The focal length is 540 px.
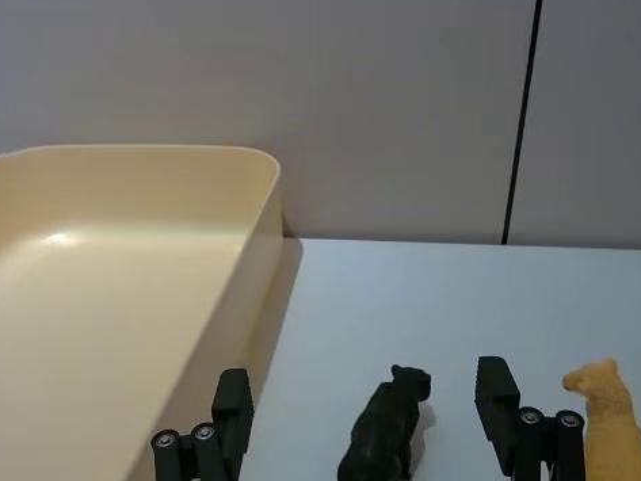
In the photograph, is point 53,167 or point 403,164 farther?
point 53,167

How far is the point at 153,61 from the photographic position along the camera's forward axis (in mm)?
400

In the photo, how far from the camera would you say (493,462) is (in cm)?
26.7

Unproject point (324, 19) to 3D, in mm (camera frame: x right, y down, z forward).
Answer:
(3, -146, 361)

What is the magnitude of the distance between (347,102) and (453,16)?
9.2 centimetres

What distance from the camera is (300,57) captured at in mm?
378

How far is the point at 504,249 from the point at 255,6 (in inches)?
10.20

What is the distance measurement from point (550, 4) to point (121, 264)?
1.196 feet

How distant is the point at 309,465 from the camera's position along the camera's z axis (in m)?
0.275

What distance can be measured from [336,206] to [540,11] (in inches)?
8.02

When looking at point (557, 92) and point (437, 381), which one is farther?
point (557, 92)

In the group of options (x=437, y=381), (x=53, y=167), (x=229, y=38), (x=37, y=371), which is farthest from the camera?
(x=53, y=167)

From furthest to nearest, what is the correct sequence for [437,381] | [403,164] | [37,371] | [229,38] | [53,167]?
[53,167] → [403,164] → [229,38] → [37,371] → [437,381]

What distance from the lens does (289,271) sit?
0.420 metres

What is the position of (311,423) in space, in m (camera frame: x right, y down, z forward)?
(-0.005, 0.103, 0.297)

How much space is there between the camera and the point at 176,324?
0.379m

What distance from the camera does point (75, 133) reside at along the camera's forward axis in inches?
17.64

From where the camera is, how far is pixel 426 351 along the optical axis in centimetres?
34.1

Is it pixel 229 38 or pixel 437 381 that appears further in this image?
pixel 229 38

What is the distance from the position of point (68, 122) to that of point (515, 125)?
34.7 centimetres

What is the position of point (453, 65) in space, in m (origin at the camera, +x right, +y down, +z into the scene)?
(0.090, -0.118, 0.361)

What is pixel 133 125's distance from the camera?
43.4 cm

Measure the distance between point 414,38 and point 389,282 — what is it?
0.172 m
